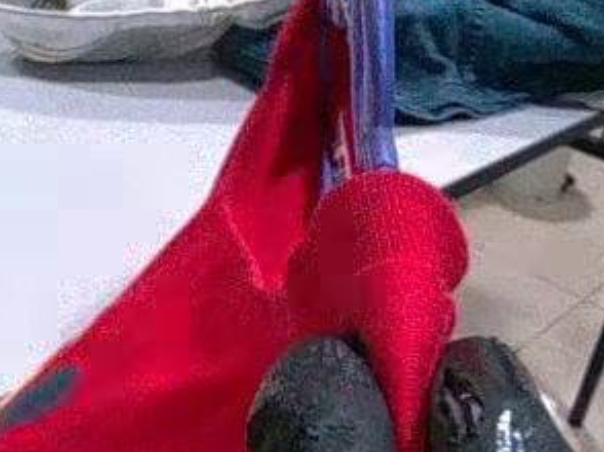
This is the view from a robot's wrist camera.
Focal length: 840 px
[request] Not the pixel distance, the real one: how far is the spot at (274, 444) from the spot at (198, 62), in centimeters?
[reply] Approximately 60.2 centimeters
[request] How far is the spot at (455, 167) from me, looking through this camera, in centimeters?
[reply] Approximately 54.0 centimeters
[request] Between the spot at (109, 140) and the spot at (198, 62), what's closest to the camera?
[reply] The spot at (109, 140)
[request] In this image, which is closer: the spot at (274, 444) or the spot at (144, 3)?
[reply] The spot at (274, 444)
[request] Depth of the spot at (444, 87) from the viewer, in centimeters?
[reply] Approximately 61.8 centimeters
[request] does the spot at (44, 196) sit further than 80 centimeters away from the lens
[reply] Nope
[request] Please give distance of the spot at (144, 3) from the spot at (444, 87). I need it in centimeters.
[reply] Approximately 22.2 centimeters
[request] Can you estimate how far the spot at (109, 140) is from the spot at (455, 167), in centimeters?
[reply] Approximately 21.6 centimeters
